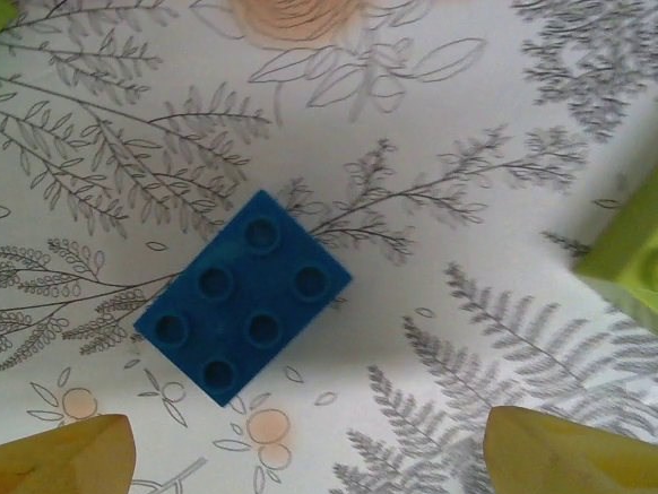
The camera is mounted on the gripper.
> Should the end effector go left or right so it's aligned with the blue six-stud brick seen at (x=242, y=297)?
left
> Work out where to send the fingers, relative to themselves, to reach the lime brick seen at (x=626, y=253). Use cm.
8.1 to the right, then 2.8 up, then 3.3 forward
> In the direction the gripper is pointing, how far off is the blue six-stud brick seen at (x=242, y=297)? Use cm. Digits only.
2.2
